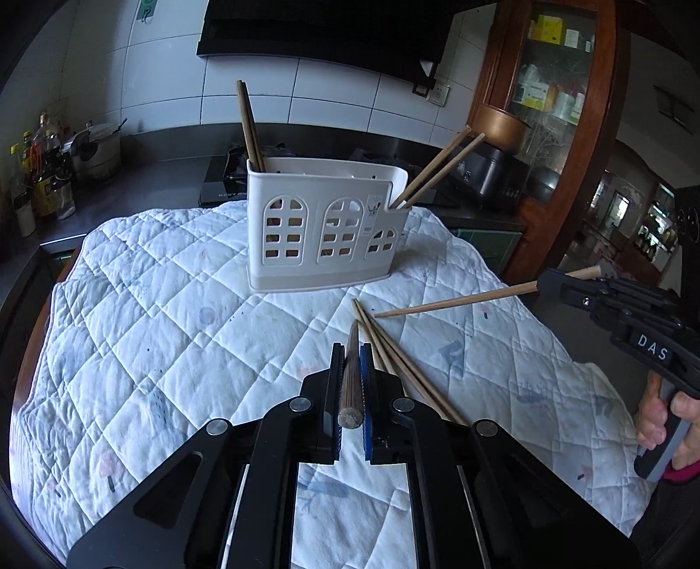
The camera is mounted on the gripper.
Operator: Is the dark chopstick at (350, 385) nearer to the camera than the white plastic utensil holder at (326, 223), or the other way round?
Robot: dark chopstick
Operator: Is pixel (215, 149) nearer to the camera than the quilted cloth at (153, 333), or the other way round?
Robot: quilted cloth at (153, 333)
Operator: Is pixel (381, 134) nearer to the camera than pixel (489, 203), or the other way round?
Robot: pixel (489, 203)
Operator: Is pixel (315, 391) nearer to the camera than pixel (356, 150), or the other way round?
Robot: pixel (315, 391)
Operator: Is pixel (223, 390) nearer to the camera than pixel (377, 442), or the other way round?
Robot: pixel (377, 442)
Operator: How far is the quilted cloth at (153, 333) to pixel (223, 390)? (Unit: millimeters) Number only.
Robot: 105
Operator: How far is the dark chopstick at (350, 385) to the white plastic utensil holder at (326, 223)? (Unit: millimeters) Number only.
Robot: 212
